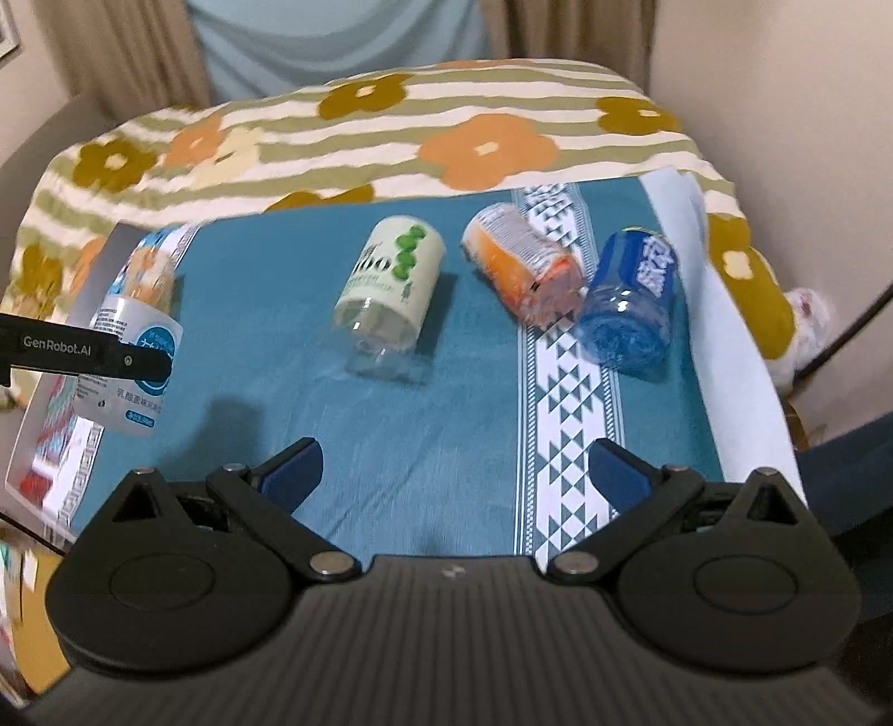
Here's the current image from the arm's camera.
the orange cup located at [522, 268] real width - 5 cm
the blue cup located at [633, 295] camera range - 24 cm
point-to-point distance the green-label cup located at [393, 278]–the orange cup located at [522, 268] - 9 cm
